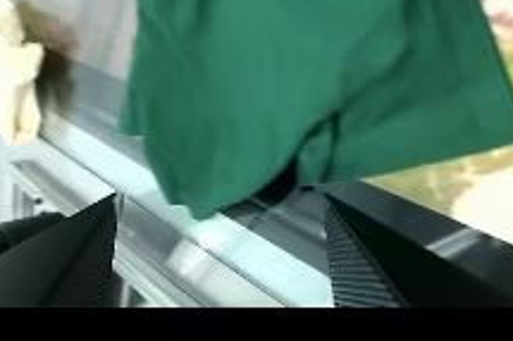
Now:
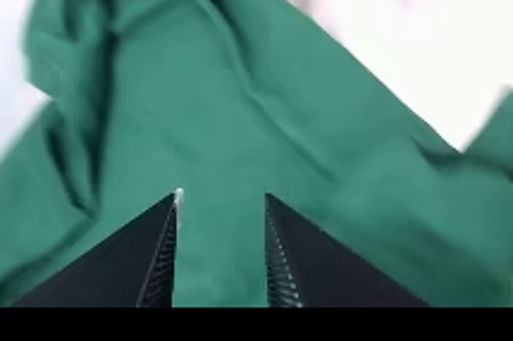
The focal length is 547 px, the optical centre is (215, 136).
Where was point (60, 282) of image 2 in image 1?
on the gripper
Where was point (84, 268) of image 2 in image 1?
on the gripper
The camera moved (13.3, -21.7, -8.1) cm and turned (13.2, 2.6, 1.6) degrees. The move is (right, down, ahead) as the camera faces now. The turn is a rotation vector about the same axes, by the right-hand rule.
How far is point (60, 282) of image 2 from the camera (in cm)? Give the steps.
In image 1: it moves with the camera, so can't triangulate
Depth by eye ≈ 14.6 cm
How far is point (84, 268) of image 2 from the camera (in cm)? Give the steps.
In image 1: it moves with the camera, so can't triangulate
Depth by eye ≈ 15.4 cm
